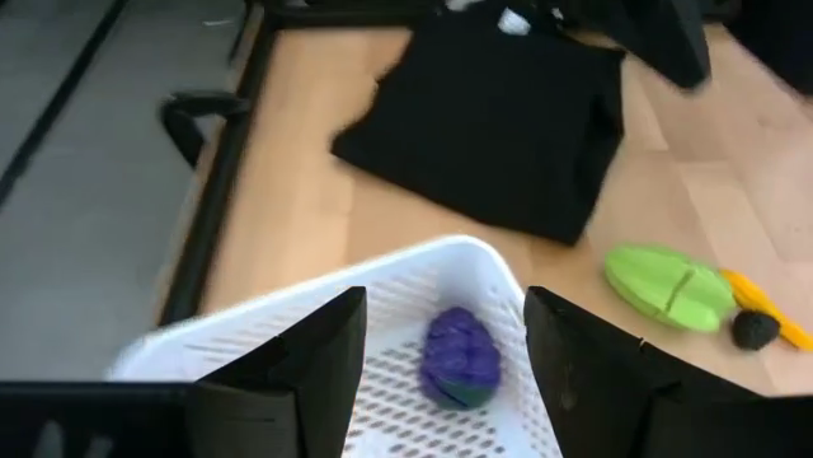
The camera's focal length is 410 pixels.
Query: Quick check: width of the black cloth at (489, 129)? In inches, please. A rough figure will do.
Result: 9 inches
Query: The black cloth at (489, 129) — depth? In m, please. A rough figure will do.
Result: 0.36 meters
